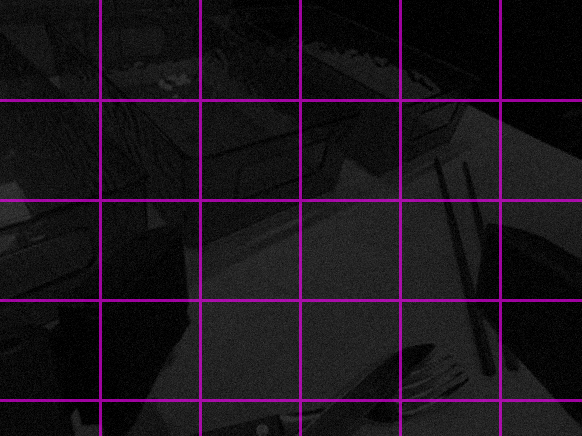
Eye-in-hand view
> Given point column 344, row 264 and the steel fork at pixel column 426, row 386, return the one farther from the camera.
point column 344, row 264
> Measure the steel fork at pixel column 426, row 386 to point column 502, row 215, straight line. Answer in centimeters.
21.4 centimeters
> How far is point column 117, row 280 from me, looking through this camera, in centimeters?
6.9 centimeters
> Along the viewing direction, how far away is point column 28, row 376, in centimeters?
5.1 centimeters
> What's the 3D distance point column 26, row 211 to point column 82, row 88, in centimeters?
11.9 centimeters
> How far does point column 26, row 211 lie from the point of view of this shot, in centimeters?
27.6 centimeters
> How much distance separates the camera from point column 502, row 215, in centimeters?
36.9 centimeters
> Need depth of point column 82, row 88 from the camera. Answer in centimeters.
33.3 centimeters
